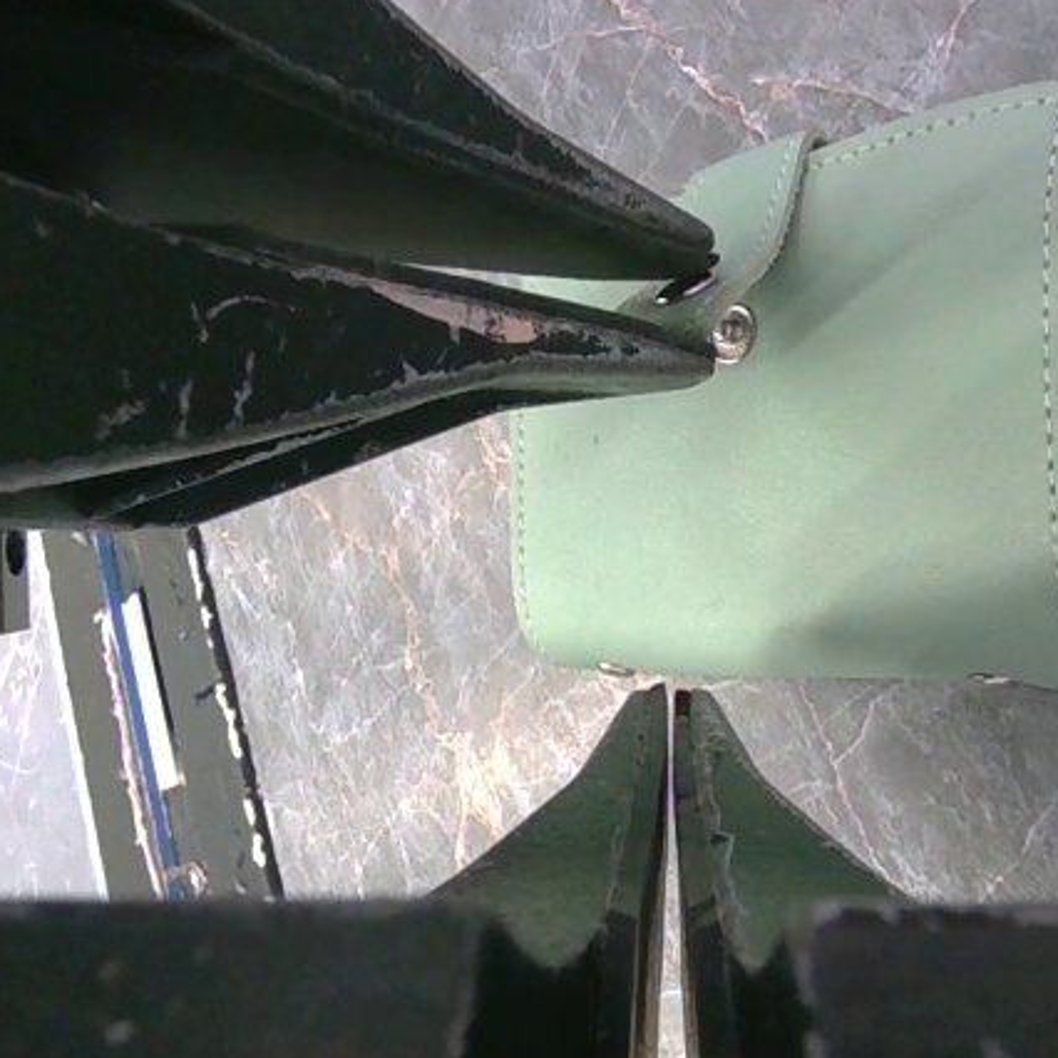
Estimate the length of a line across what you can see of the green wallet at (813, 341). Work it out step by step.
Actual size: about 8.0 cm
Edges: (807, 138), (825, 677)
Size in the image = sqrt((825 - 807)^2 + (677 - 138)^2) = 539 px
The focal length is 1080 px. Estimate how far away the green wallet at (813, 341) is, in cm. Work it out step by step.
Depth = focal length * actual size / size in the image = 1080 * 8.0 / 539 = 16.0 cm
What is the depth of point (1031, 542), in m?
0.130
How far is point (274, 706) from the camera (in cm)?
29.9
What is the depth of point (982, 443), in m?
0.134
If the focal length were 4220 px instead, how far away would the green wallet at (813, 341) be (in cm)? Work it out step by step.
Depth = focal length * actual size / size in the image = 4220 * 8.0 / 539 = 62.6 cm
